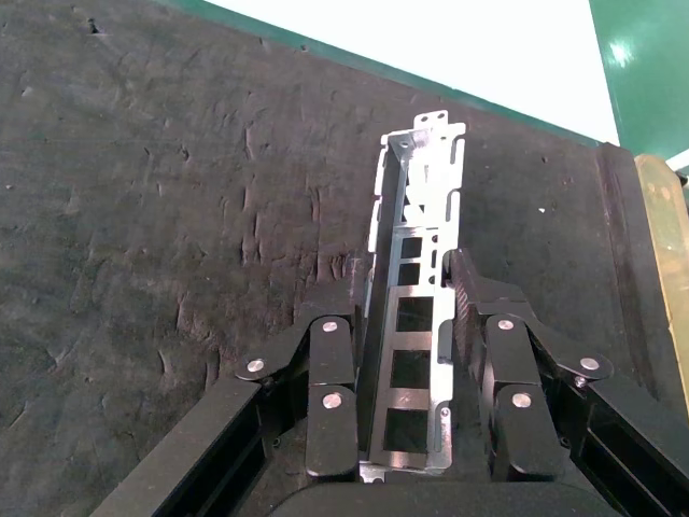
> Give the depth of the black container @ (117,194) relative to the camera. Measure in cm. A rough figure will do. Answer in JSON.
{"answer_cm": 16}
> distance camera the point at (557,163)
Measure in cm. A rough figure will do. Answer in JSON.
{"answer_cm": 25}
> What is the distance between the camera and the point at (10,130)? Measure in cm. A rough figure will do. Answer in JSON.
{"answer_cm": 15}
